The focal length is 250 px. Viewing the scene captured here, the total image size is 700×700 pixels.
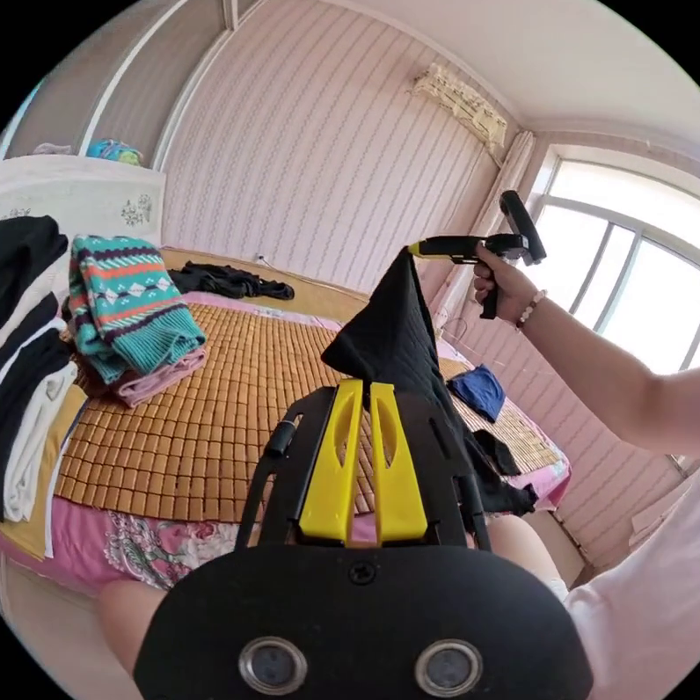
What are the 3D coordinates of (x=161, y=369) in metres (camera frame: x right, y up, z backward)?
(-0.443, -0.033, -0.489)

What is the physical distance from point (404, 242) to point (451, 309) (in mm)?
826

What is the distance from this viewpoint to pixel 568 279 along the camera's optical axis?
152.8 cm

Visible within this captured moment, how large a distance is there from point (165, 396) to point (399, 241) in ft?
7.516

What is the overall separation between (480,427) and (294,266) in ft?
6.266

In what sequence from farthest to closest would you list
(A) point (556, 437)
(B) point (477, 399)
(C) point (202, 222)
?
(C) point (202, 222), (A) point (556, 437), (B) point (477, 399)

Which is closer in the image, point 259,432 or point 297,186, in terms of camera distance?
point 259,432

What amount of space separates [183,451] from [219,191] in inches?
79.63

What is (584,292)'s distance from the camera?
1.390m

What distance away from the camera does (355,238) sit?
2.147 metres

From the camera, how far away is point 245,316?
100.9 centimetres

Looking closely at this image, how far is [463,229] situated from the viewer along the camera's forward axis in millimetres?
2345

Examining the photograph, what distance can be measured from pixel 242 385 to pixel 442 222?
2.470m

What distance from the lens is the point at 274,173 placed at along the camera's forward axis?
167.1 cm

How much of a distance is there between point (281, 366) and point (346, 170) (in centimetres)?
187.5

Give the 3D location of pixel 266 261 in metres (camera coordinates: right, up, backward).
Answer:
(-0.710, 0.758, -2.010)

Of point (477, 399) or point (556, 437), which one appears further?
point (556, 437)

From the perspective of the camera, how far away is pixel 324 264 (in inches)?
85.90

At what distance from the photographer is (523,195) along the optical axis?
193.2 centimetres

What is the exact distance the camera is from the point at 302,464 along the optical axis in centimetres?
7.5

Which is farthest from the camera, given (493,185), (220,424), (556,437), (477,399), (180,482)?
(493,185)

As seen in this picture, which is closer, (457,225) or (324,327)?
(324,327)

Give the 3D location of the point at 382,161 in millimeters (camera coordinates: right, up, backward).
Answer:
(240, 1655, -1825)
